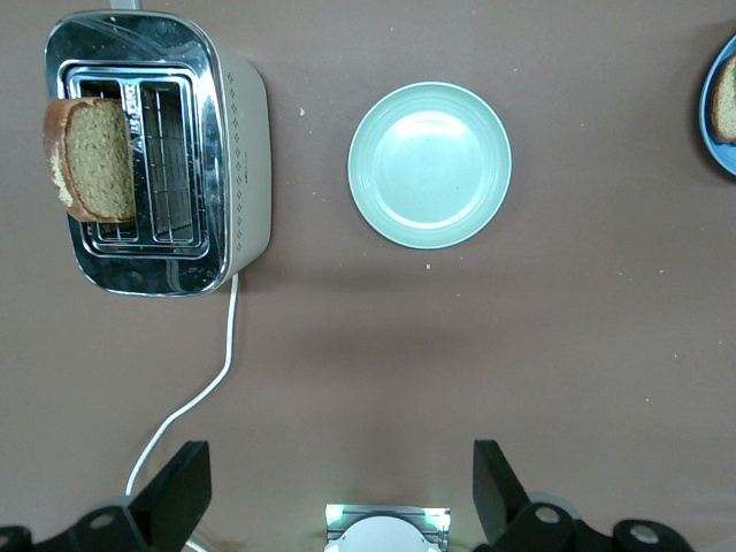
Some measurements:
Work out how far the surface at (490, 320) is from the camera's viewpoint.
62 cm
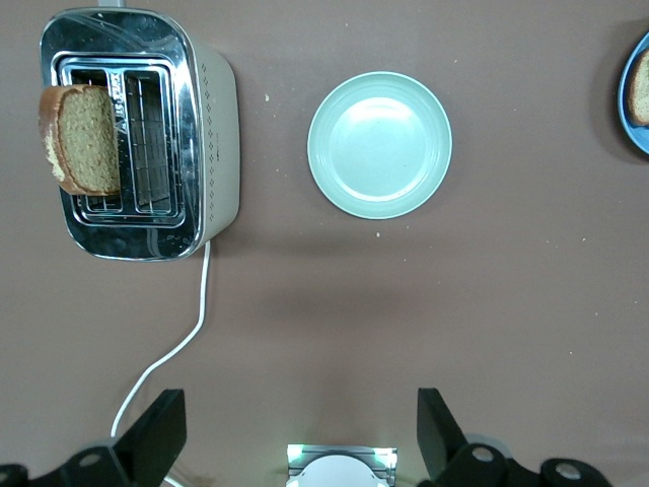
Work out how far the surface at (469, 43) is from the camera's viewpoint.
53 cm
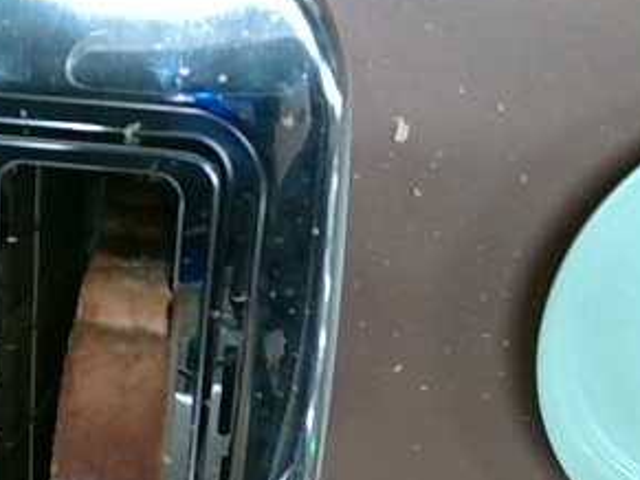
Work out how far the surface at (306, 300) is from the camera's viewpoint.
17 cm
